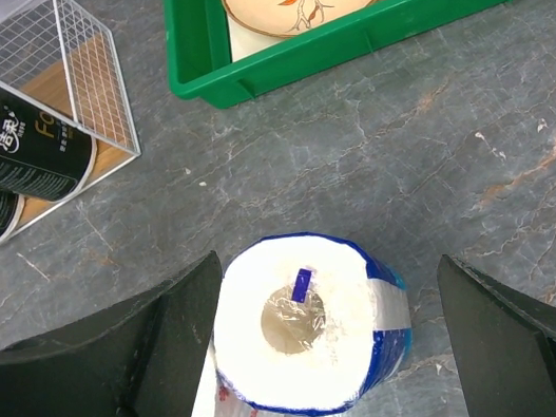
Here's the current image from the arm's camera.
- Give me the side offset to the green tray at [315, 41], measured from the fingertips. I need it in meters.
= 0.011 to the left
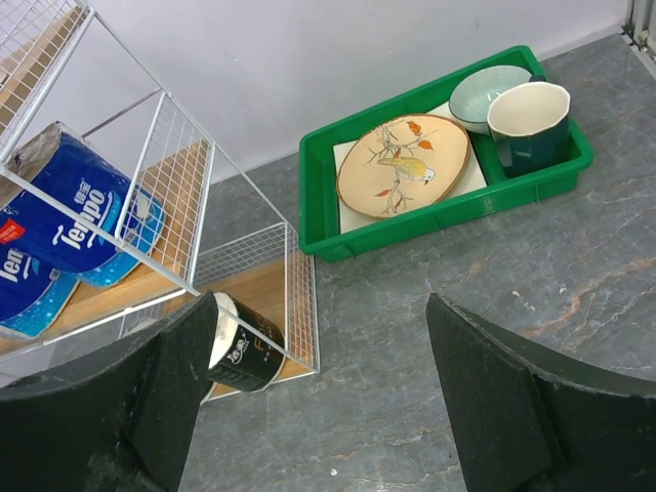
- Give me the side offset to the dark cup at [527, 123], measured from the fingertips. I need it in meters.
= 0.232 to the right
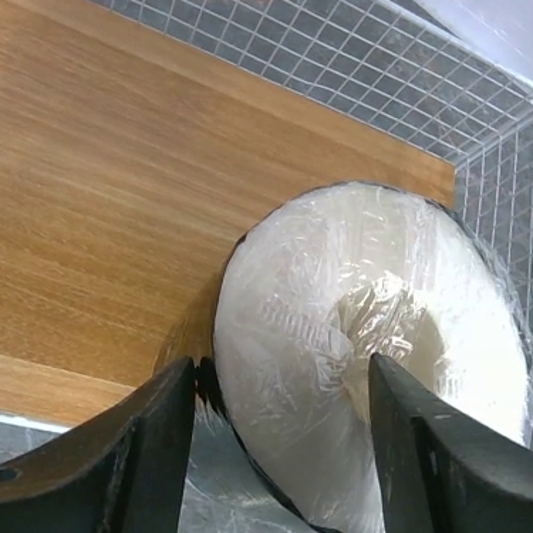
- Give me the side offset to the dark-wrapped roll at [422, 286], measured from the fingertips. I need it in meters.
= 0.040 to the right
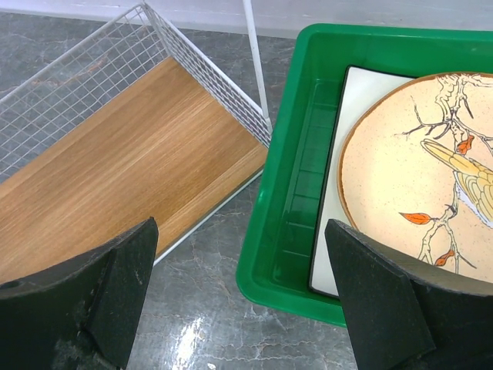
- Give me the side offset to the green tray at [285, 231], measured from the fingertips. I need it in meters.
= 0.038 to the right
